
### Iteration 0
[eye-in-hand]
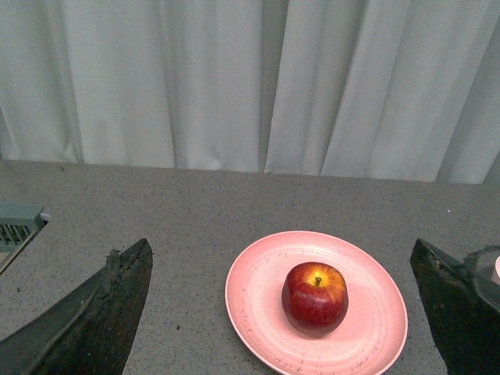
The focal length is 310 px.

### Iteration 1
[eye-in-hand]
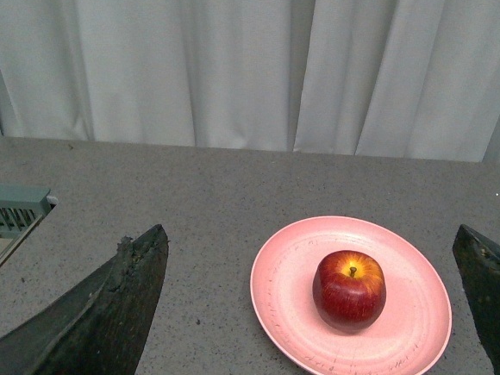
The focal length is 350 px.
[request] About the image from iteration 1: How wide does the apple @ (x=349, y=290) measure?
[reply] 7.4 centimetres
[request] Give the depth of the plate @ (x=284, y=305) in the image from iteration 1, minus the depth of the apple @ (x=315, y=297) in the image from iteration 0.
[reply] 5.9 centimetres
